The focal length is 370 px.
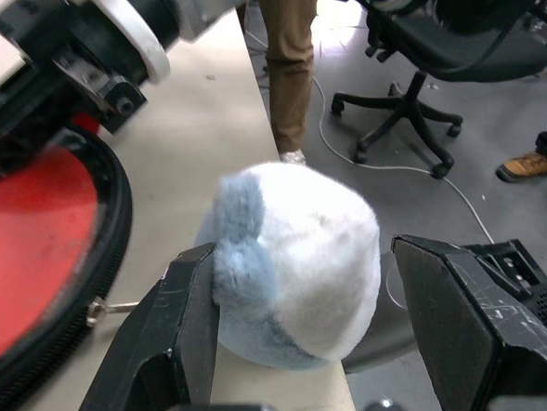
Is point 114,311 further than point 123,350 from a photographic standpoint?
Yes

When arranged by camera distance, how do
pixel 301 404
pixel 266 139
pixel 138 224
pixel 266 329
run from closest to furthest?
pixel 266 329 → pixel 301 404 → pixel 138 224 → pixel 266 139

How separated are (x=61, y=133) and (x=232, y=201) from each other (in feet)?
0.480

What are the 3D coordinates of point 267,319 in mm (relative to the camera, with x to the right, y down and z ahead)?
(-1, 30, 94)

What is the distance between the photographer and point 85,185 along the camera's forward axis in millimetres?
175

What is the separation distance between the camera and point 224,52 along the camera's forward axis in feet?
1.016

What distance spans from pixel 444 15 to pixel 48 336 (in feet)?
0.955

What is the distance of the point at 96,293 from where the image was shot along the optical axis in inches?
5.81

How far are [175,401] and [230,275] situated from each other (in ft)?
0.102

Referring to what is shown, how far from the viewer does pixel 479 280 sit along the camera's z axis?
0.072 metres

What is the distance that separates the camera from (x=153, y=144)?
21.8 centimetres

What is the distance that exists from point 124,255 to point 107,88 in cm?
7.3

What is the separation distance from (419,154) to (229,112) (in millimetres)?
1272

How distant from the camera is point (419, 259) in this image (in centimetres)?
9.7

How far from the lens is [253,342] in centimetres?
10.3

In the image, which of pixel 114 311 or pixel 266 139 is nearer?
pixel 114 311

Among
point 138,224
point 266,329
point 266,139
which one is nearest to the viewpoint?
point 266,329

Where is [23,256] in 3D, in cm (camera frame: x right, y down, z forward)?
(-10.2, 2.1, 14.7)

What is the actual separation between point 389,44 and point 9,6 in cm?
110.1

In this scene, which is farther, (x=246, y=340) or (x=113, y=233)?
(x=113, y=233)

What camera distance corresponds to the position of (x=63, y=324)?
0.441 ft

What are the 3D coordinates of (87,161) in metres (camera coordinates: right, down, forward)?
(-0.094, -0.022, 0.184)

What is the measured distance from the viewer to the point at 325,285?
0.091m
